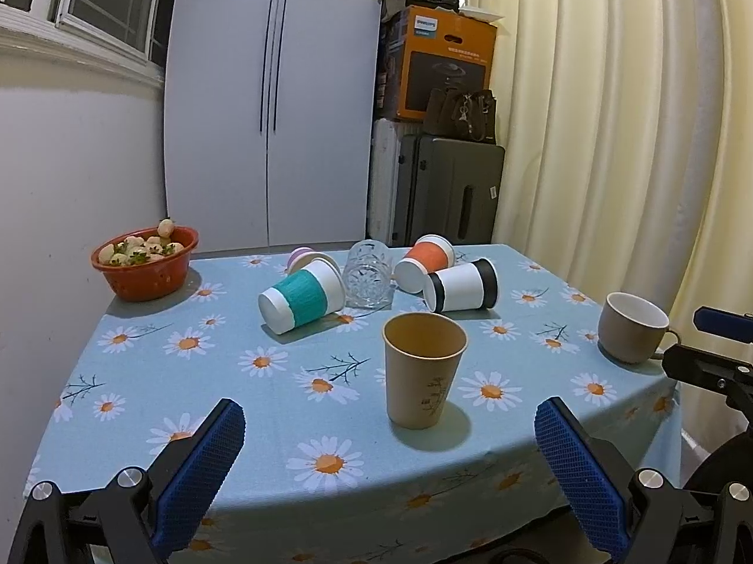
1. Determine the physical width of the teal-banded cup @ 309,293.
0.062m.
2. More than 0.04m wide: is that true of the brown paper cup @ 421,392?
Yes.
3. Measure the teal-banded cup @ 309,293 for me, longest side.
0.106m.
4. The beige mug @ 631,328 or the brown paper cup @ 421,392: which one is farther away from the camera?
The beige mug.
